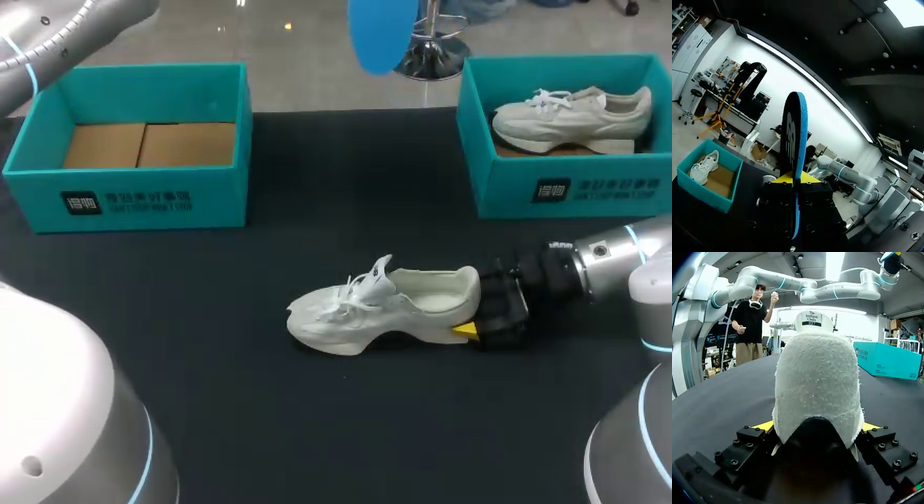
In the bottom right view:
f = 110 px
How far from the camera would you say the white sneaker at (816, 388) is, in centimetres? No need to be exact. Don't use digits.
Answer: Six centimetres
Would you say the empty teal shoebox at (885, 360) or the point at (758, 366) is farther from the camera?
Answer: The point at (758, 366)
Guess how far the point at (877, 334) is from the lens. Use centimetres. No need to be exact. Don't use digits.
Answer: Three hundred sixty centimetres
